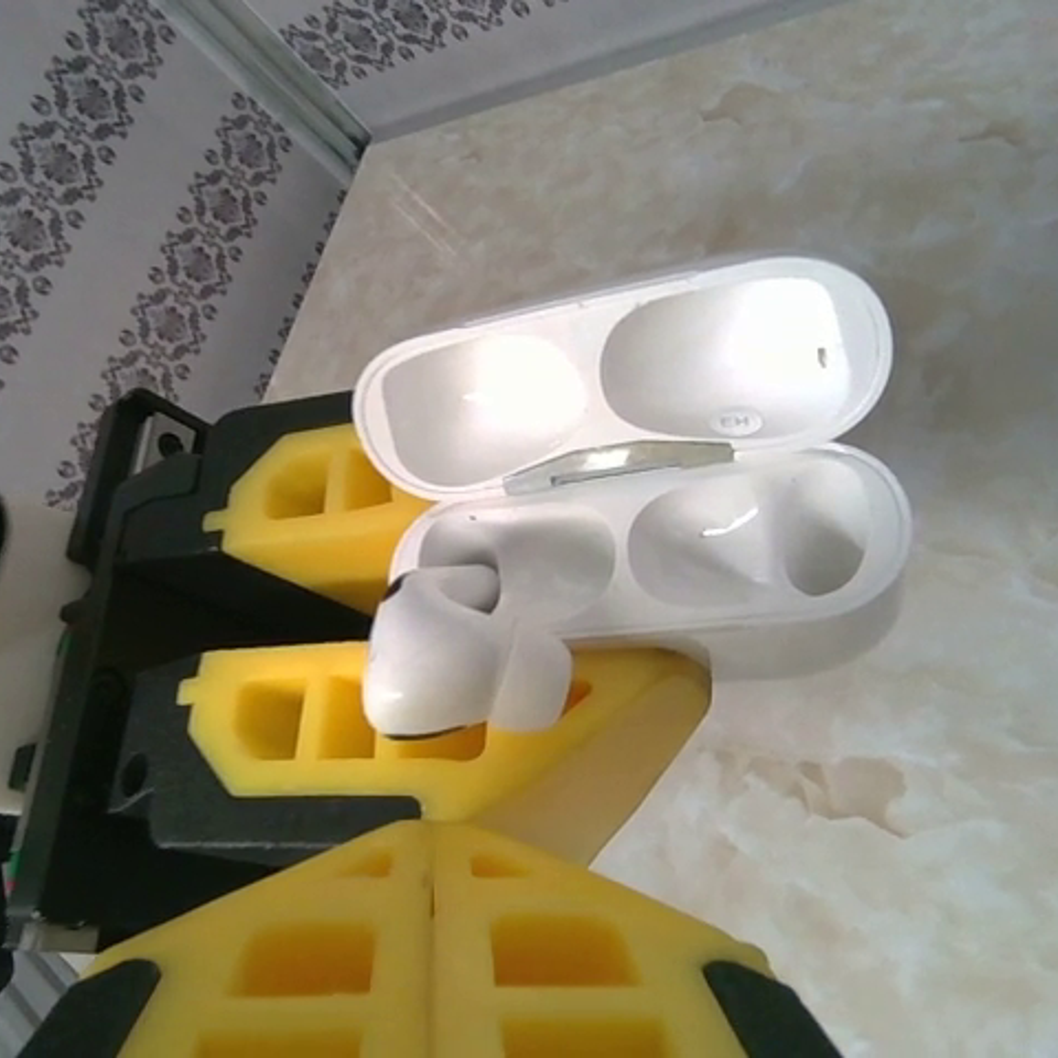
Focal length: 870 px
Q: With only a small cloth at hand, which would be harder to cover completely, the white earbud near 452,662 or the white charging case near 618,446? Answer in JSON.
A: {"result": "the white charging case"}
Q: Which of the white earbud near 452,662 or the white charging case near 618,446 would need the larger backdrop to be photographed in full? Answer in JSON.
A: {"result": "the white charging case"}
